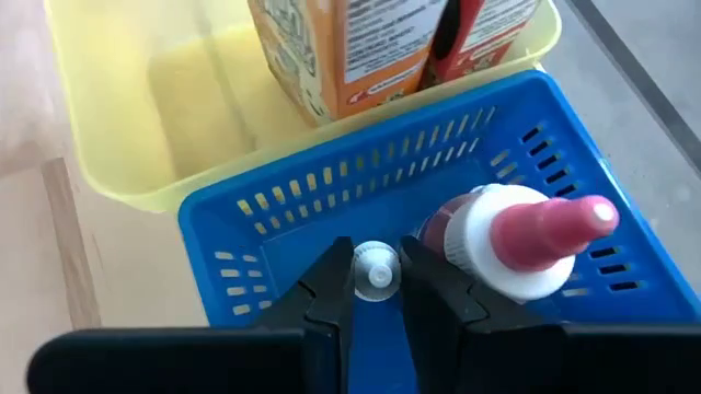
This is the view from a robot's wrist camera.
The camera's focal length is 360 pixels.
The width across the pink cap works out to 1.1cm.
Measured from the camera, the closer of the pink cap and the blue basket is the pink cap.
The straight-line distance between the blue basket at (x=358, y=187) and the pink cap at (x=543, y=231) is 10.5cm.
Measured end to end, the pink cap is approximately 2.3cm.
